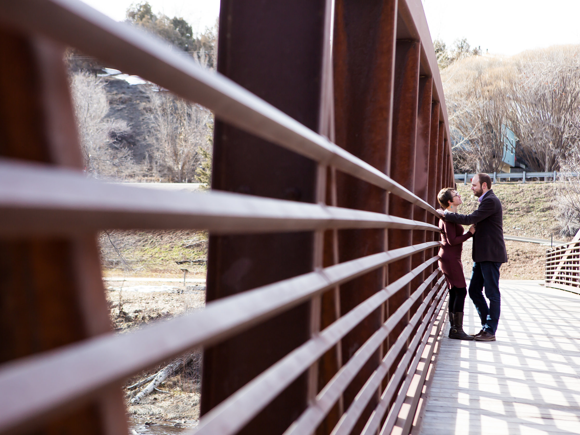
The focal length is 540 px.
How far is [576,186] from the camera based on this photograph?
27.7 meters

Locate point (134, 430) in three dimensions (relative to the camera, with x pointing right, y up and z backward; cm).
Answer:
(-389, -532, -1341)

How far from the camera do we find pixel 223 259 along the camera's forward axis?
162 centimetres

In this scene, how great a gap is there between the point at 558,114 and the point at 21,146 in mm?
49294

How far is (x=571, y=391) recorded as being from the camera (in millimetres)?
4104

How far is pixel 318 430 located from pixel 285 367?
0.93 metres

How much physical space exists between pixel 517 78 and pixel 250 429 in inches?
2006

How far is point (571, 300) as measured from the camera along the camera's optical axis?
11649mm

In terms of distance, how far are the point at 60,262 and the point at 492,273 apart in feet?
19.5

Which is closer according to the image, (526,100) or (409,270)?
(409,270)

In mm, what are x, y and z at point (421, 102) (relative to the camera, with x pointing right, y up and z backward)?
(1337, 1166, -5495)

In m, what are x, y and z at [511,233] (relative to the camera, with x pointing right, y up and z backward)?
(15.74, -1.15, -38.59)

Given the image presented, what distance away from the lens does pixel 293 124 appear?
37.0 inches

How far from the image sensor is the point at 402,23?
3.72 metres

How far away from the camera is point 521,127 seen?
1888 inches

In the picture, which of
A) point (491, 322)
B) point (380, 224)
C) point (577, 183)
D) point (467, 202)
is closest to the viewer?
point (380, 224)

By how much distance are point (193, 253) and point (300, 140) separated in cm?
2783

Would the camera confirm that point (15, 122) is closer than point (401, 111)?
Yes

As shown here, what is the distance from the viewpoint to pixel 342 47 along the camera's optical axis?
8.60ft

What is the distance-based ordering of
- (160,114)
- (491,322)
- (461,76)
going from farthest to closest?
(461,76) → (160,114) → (491,322)

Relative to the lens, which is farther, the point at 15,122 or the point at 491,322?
the point at 491,322

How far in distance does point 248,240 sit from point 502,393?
310 centimetres

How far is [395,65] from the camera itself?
4.11 m
